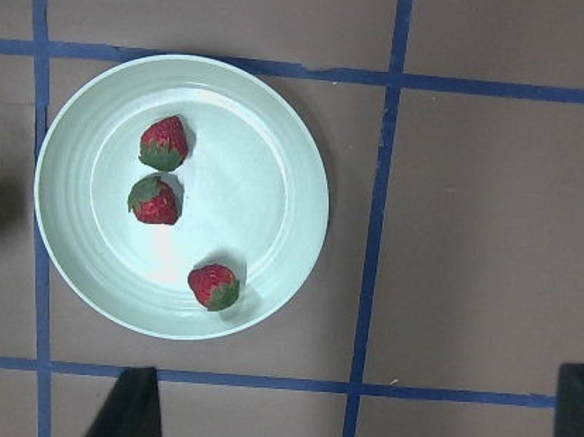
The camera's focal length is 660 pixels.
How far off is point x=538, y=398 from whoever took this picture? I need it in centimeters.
50.7 centimeters
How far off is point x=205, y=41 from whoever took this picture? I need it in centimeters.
43.7 centimeters
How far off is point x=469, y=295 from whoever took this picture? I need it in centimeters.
48.3 centimeters
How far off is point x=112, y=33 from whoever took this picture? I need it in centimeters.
43.6 centimeters
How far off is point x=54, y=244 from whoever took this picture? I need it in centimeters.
44.9 centimeters
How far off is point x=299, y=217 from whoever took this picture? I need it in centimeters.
45.5 centimeters
